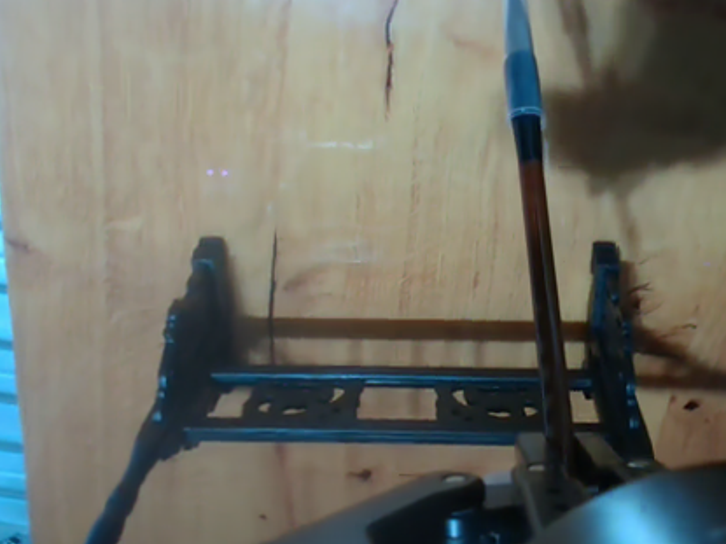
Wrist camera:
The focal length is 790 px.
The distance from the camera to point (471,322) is 0.508 meters.
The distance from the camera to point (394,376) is 0.443 meters.
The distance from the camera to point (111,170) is 0.485 meters.
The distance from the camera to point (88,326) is 0.540 meters.
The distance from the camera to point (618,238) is 0.471 meters.
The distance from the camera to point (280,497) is 0.596 meters.
